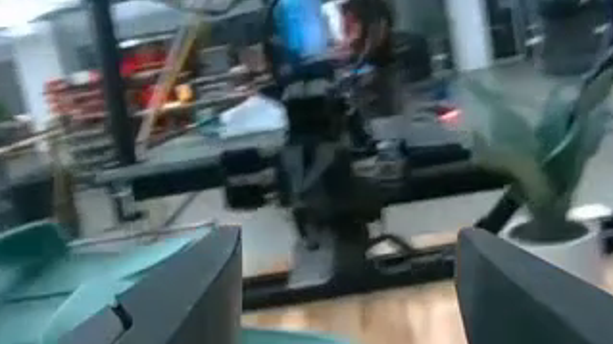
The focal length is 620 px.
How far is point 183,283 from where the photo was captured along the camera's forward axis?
8.1 centimetres

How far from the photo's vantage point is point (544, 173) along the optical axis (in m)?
0.644

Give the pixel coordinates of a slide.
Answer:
(20, 312)

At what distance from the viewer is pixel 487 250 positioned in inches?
3.75

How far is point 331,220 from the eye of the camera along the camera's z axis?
78.6cm

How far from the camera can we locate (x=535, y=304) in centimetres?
7.9

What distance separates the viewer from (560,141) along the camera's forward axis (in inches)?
25.17

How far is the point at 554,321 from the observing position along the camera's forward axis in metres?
0.075

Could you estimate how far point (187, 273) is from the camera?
85 millimetres
